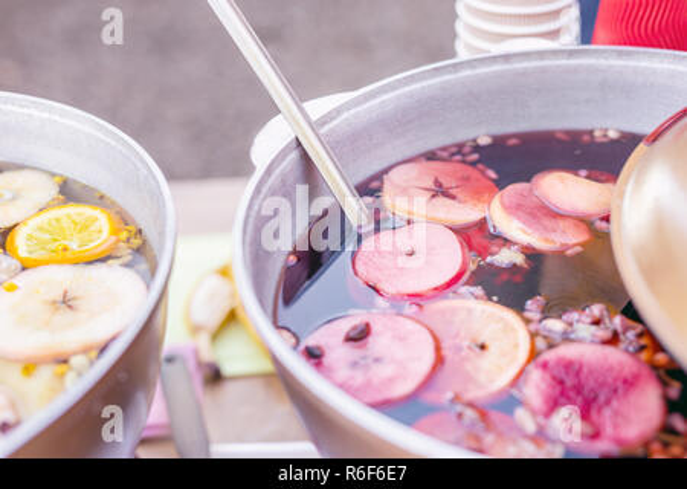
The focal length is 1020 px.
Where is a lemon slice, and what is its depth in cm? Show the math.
Location: (64, 236)
Edge pixels: (6, 246), (121, 226)
Span in pixels = √((121 - 6)² + (246 - 226)²) = 117 px
Physical span ≈ 6.3 cm
Distance from the camera = focal length · physical span / span in pixels = 1020 · 6.3 / 117 = 54.9 cm
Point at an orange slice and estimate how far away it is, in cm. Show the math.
Location: (475, 349)
Edge pixels: (441, 402), (498, 304)
Span in pixels = √((498 - 441)² + (402 - 304)²) = 113 px
Physical span ≈ 5.4 cm
Distance from the camera = focal length · physical span / span in pixels = 1020 · 5.4 / 113 = 48.7 cm
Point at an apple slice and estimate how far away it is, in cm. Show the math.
Location: (596, 396)
Edge pixels: (525, 373), (663, 419)
Span in pixels = √((663 - 525)² + (419 - 373)²) = 145 px
Physical span ≈ 6.6 cm
Distance from the camera = focal length · physical span / span in pixels = 1020 · 6.6 / 145 = 46.4 cm
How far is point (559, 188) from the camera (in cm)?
58.5
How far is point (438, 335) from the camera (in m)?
0.502
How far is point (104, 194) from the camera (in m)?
0.568
